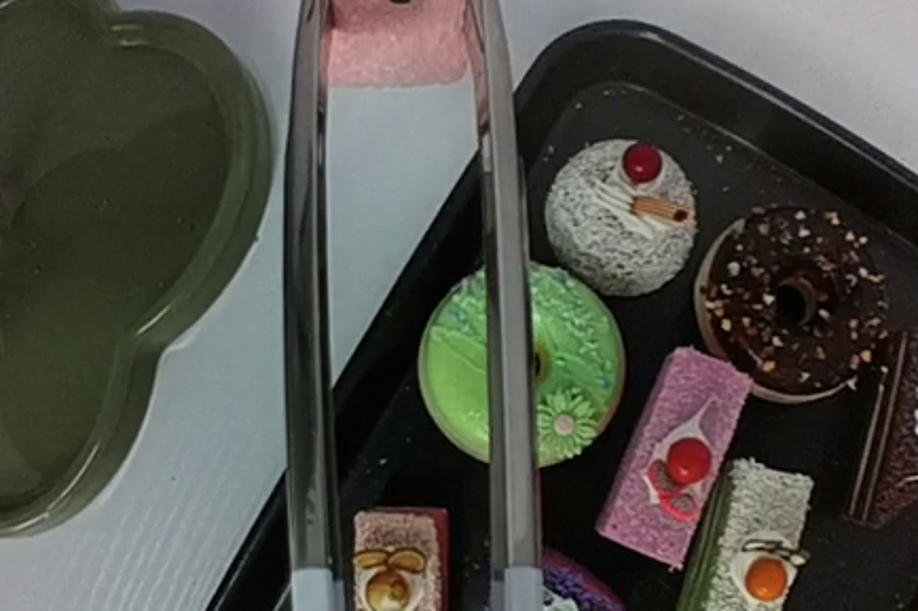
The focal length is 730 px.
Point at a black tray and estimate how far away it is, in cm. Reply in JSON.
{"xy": [880, 603], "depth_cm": 23.1}
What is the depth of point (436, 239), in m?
0.244
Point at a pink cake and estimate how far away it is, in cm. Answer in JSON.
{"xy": [673, 459], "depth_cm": 20.6}
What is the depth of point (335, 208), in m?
0.277
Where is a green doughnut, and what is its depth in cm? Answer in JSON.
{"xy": [580, 349], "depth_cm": 22.5}
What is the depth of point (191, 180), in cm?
27.9
